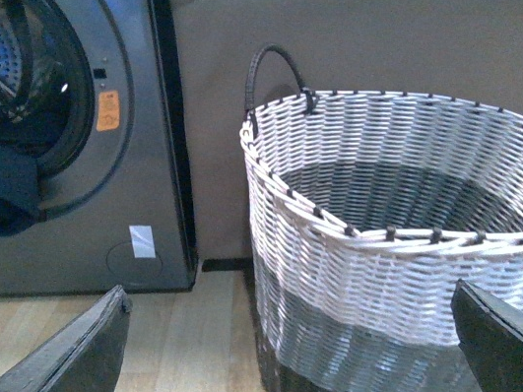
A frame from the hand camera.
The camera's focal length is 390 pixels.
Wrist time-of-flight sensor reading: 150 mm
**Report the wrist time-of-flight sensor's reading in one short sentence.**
The wrist time-of-flight sensor reads 150 mm.

**How far does the basket at x=396, y=290 lie from the point of view of this shot (m)? Leave out the unit.**
0.337

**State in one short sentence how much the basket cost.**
I can't tell from the photo how much the basket cost.

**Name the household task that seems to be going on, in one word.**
Laundry

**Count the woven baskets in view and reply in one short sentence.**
There is one woven basket.

**quick check: the basket at x=396, y=290 left or right of the tool tip**
right

